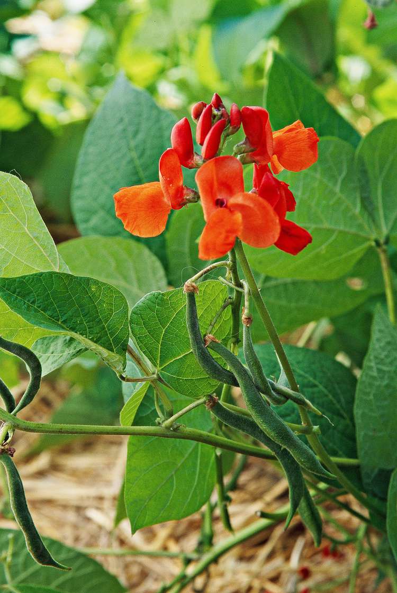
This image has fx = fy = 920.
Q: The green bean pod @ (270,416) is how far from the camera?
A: 29.5 cm.
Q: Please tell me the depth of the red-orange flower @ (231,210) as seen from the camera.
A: 27.4 cm.
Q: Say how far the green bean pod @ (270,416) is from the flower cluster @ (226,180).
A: 7.6 cm.
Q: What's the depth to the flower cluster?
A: 28.0 cm.
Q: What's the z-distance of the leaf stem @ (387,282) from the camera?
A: 44.5 cm.
